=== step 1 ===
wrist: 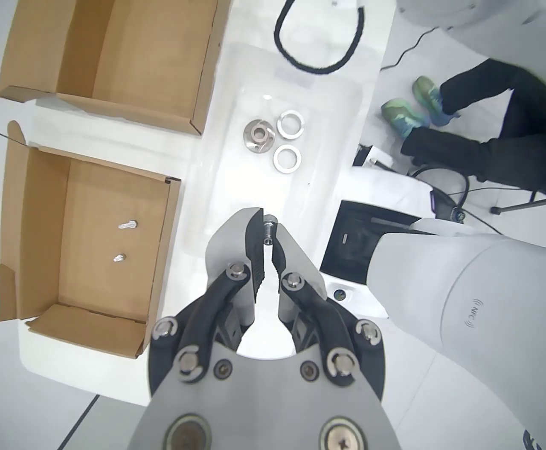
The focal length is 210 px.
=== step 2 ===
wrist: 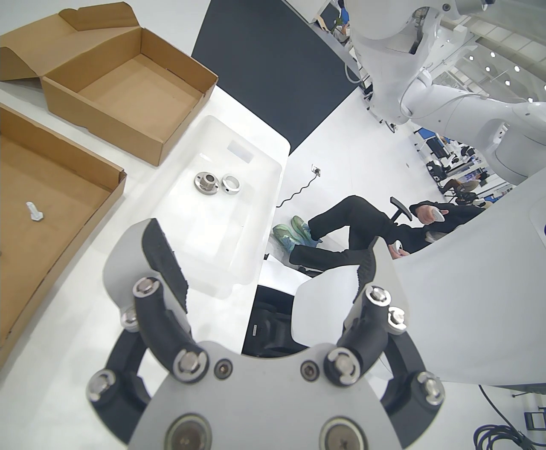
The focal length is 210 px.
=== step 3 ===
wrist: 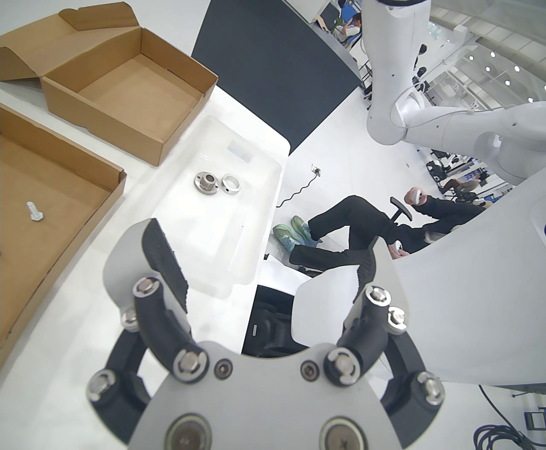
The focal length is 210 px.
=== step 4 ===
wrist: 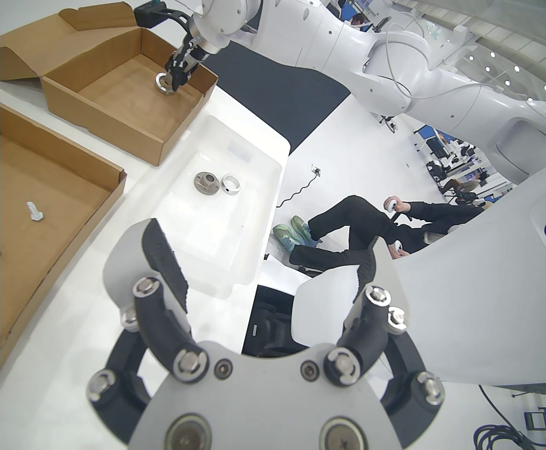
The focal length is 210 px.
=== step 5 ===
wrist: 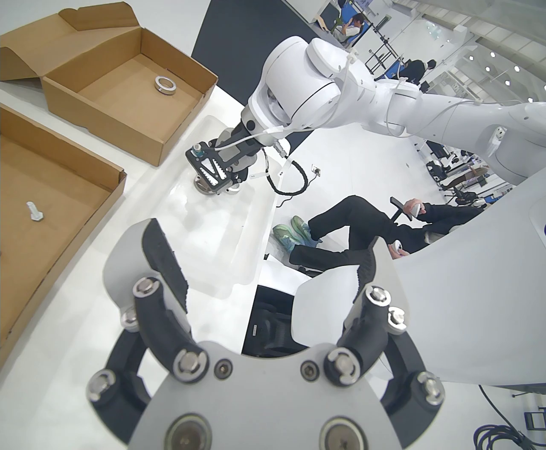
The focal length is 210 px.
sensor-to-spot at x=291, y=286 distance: 917 mm
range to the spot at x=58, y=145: 279 mm
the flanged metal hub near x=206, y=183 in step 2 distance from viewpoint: 433 mm
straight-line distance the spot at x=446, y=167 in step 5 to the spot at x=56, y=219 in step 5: 7762 mm
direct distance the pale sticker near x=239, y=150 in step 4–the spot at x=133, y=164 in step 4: 217 mm
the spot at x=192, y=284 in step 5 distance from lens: 357 mm
